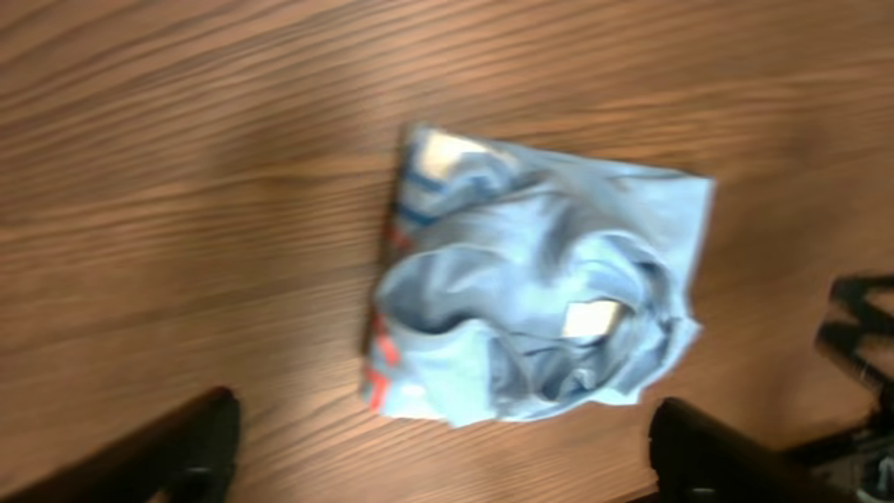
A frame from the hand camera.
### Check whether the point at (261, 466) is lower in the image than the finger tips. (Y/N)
Y.

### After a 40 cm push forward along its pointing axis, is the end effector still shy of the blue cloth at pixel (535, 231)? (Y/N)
N.

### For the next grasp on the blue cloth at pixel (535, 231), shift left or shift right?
Right.

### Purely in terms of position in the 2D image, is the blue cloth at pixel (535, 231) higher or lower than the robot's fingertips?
Higher.

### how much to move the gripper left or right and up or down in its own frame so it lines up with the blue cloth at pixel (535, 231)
5.1 cm right; 3.4 cm down.

